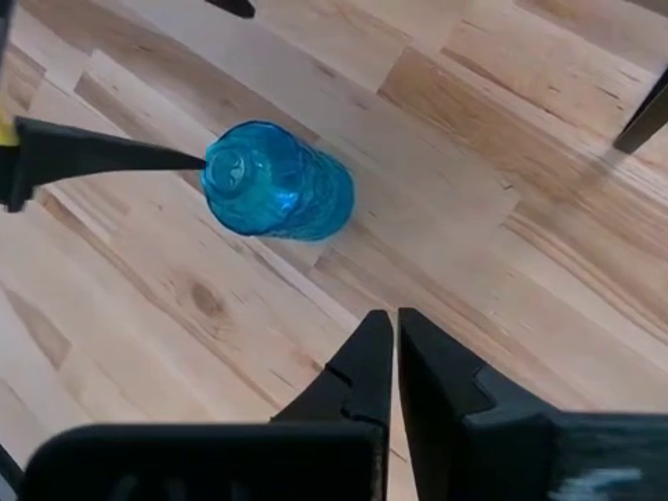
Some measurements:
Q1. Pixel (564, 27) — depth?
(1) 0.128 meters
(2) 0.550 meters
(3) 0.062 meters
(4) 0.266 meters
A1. 4

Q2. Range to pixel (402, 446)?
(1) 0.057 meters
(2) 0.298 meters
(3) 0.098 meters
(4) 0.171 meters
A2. 2

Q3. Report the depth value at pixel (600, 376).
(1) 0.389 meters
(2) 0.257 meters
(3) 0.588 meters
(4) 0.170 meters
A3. 2

